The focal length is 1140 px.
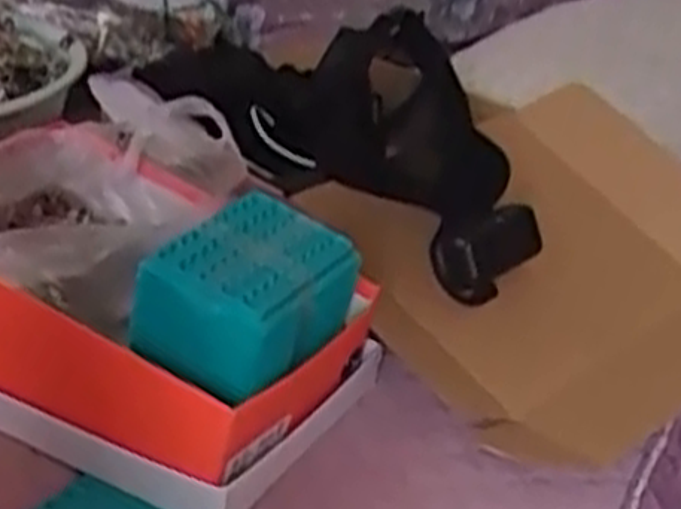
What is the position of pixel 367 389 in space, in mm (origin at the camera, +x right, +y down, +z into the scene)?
(20, 99, 835)

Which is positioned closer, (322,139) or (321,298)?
(321,298)

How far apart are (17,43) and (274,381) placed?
537 millimetres

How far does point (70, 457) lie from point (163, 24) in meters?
0.633

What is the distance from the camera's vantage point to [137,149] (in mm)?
851

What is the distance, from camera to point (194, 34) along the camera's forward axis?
1.256 m

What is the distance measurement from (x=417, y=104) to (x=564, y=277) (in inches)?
8.60

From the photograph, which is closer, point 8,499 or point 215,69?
point 8,499

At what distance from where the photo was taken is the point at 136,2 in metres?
1.236

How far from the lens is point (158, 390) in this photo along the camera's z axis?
0.672 m

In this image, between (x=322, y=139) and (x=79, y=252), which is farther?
(x=322, y=139)

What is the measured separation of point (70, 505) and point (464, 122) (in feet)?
1.698

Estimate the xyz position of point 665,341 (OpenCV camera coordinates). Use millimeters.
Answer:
(302, 81, 1073)

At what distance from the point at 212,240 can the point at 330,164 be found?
0.365 meters

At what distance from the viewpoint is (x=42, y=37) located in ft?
3.622

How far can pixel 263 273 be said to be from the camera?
702mm

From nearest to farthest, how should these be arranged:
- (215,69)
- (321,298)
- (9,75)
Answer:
(321,298) < (9,75) < (215,69)

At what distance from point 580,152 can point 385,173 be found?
176 millimetres

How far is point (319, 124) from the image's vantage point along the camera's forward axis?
3.490 feet

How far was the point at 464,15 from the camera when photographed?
1433mm

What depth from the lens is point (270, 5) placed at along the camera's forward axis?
130.8 cm

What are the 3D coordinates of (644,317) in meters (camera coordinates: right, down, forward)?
(0.282, 0.059, 1.071)

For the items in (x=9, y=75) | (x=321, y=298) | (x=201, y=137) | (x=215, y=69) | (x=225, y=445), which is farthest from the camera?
(x=215, y=69)
